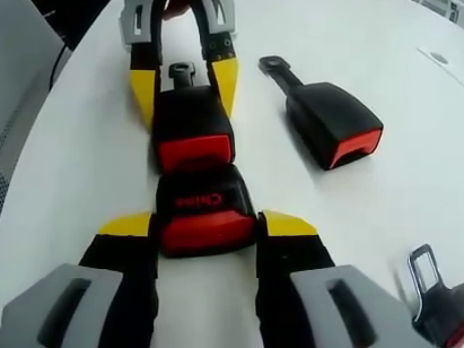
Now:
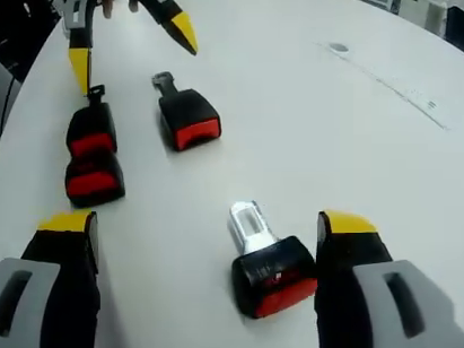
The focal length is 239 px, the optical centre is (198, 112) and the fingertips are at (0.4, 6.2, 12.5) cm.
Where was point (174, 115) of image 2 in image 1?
[329, 117]
